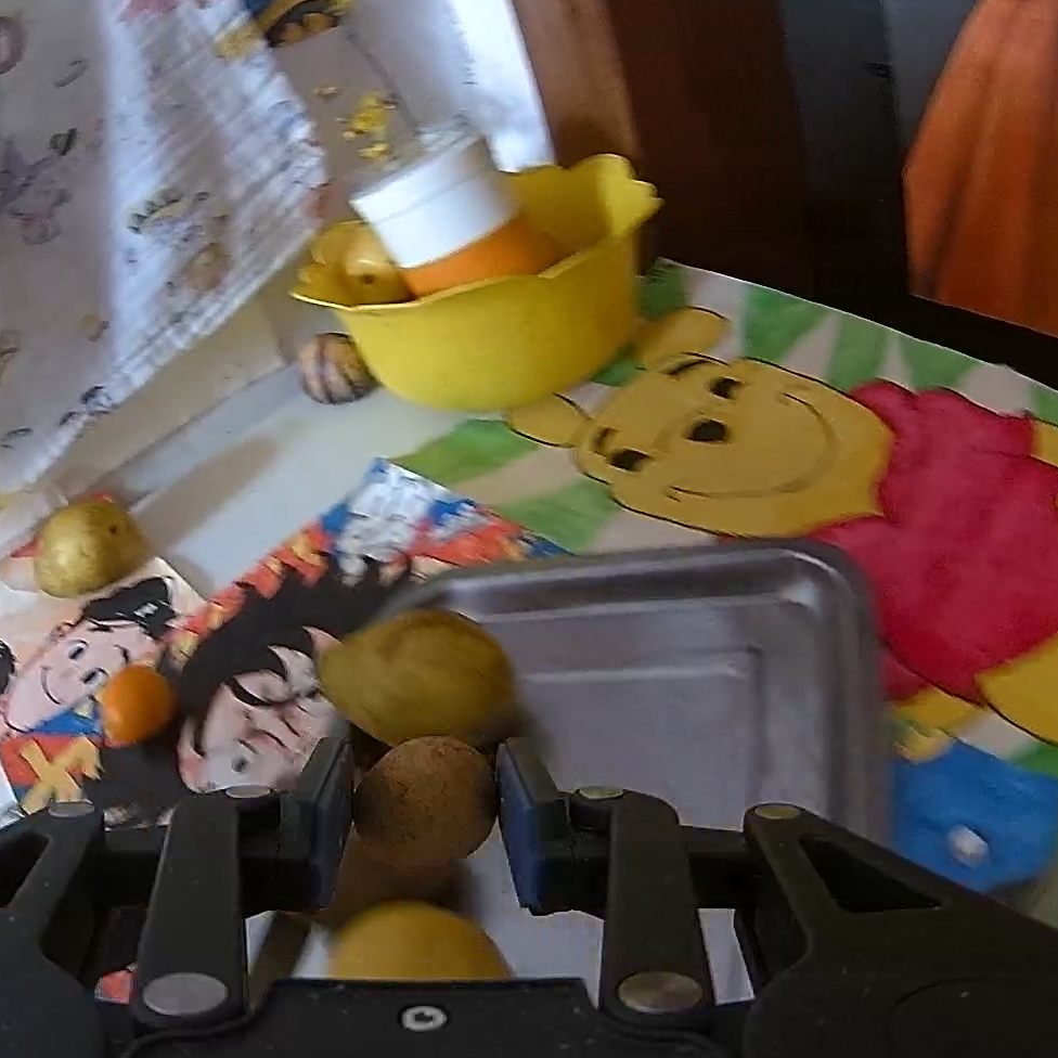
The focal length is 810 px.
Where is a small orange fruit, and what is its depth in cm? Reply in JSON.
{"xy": [134, 700], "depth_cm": 34.4}
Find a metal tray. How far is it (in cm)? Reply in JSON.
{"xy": [713, 681], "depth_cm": 27.9}
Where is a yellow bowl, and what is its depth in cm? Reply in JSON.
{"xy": [497, 344], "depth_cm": 40.7}
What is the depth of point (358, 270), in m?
0.474
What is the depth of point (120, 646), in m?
0.418
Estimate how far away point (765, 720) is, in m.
0.258
